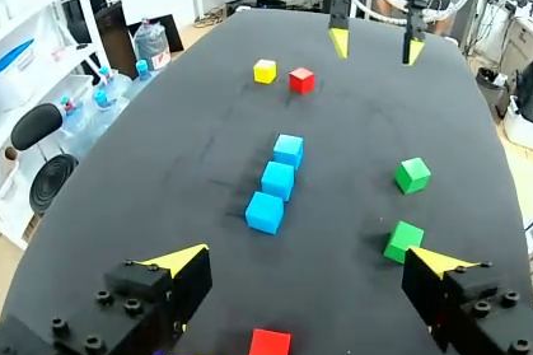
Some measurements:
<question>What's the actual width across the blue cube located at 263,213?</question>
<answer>0.035 m</answer>
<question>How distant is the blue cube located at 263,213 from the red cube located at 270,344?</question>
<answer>0.128 m</answer>
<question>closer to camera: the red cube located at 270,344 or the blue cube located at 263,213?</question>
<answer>The red cube</answer>
